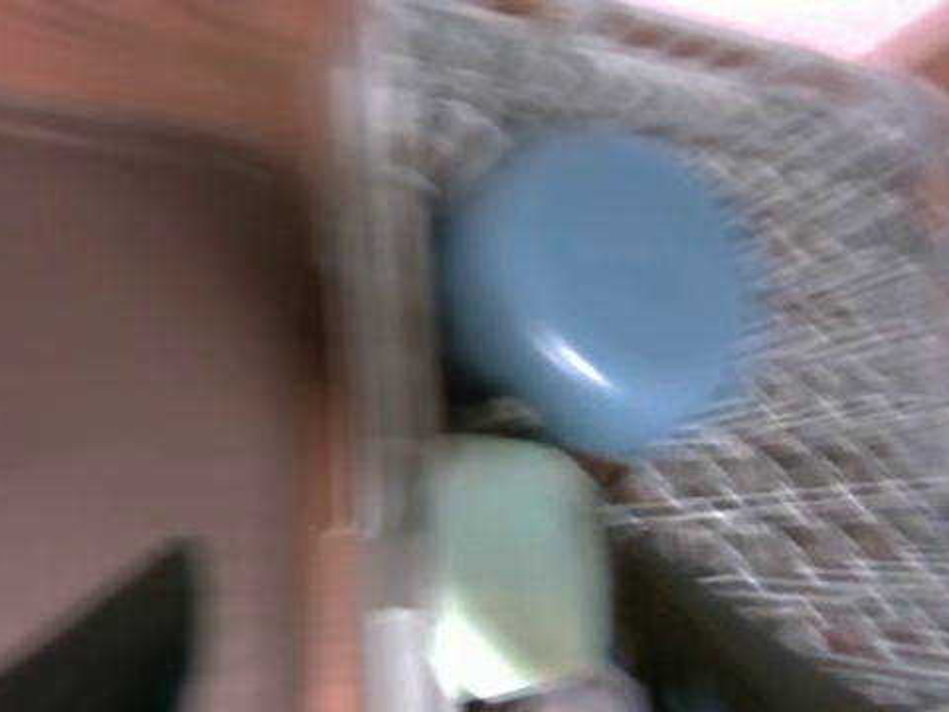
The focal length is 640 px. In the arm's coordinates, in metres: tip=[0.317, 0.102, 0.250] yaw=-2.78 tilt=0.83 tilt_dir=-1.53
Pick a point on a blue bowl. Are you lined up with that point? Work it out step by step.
Blue bowl: at (598, 275)
Where the gripper would land if lowered vertically: (230, 586)
Error right in the picture ~ 0.162 m
Error up in the picture ~ 0.154 m
Picture right, in the arm's axes = (cos(yaw), sin(yaw)) = (cos(-2.78), sin(-2.78)) = (-0.935, -0.354)
Picture up, in the arm's axes = (-sin(yaw), cos(yaw)) = (0.354, -0.935)
Move = error right * picture right + error up * picture up = 0.162 * (-0.935, -0.354) + 0.154 * (0.354, -0.935) = (-0.097, -0.201) m
Target = tip + move = (0.317, 0.102) + (-0.097, -0.201) = (0.220, -0.099) m
Distance to move = sqrt((-0.097)**2 + (-0.201)**2) = 0.223 m
Lined up (within 0.02 m)? 0.223 >= 0.02, so no
